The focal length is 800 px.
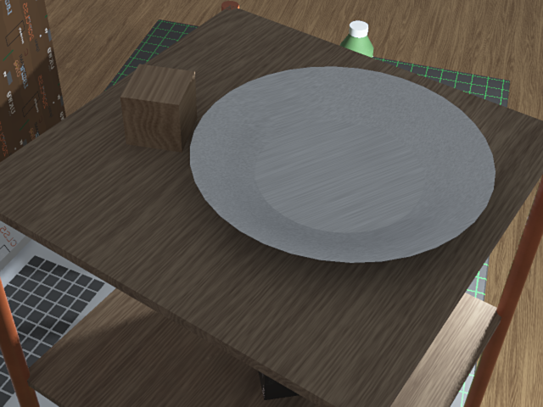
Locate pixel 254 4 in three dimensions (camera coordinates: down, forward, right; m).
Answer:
(-0.704, 2.836, -0.059)

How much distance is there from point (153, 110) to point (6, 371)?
1.696ft

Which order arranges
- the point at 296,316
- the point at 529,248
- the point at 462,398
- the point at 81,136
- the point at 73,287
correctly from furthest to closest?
the point at 73,287 > the point at 462,398 > the point at 529,248 > the point at 81,136 > the point at 296,316

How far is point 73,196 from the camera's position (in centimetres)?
53.7

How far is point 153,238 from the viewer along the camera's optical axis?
1.675 ft

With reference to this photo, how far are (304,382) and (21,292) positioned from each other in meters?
0.681

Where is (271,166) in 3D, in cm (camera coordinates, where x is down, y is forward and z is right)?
(-2.6, 55.9, 0.0)

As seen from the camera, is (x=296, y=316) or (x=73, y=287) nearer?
(x=296, y=316)

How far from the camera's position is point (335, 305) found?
474 mm

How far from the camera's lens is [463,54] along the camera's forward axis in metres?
2.632

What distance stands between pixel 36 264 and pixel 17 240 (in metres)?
0.048

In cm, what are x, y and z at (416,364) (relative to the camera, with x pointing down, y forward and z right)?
(9.0, 44.9, 8.1)

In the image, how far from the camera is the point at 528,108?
2420 millimetres

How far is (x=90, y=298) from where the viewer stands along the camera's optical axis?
1020 millimetres

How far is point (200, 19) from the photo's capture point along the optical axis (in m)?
2.751

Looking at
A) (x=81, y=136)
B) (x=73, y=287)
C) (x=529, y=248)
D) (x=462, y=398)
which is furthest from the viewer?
(x=73, y=287)

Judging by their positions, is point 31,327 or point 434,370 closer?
point 434,370

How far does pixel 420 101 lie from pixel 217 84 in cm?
16.0

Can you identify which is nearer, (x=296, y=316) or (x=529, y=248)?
(x=296, y=316)

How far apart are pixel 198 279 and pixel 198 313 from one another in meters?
0.026

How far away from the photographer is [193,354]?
2.318 ft

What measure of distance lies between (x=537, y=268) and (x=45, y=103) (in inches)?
47.57

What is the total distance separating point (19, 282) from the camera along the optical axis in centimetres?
103.6
